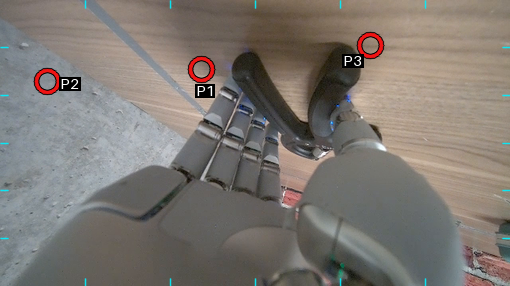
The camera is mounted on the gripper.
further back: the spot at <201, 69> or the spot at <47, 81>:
the spot at <47, 81>
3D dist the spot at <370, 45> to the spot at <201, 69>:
13.8 cm
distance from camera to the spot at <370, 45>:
9.5 cm
